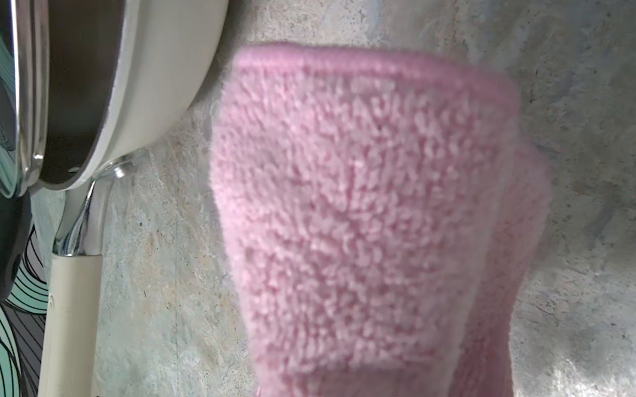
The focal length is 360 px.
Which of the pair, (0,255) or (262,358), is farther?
(0,255)

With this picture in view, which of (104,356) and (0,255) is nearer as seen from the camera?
(0,255)

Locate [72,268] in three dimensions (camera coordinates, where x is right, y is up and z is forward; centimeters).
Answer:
(-15.1, -4.1, 24.0)

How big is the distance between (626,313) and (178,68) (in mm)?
220

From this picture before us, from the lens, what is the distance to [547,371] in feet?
0.463

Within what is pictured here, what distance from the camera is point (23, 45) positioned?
172 mm

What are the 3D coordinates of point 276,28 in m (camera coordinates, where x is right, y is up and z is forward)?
(-0.023, 0.094, 0.224)

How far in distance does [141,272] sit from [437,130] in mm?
408

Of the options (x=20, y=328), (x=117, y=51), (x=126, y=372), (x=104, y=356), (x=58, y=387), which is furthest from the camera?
(x=20, y=328)

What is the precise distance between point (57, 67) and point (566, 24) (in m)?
0.219

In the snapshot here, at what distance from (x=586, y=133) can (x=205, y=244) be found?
0.268 metres

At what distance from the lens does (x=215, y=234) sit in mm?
296

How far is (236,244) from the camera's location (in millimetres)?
62

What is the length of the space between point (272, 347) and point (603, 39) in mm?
143

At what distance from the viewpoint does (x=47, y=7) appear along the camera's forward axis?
0.539 feet

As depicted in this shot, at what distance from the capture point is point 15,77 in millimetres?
185

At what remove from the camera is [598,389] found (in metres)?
0.130

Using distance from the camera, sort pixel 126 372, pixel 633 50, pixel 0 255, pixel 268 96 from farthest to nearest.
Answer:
pixel 126 372 > pixel 0 255 > pixel 633 50 > pixel 268 96

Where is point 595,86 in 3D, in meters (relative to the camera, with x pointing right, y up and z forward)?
(0.099, 0.037, 0.122)

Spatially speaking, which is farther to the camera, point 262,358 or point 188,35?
point 188,35

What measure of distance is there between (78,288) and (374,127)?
9.93 inches

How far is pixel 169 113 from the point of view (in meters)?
0.215

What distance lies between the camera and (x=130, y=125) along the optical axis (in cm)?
19.4
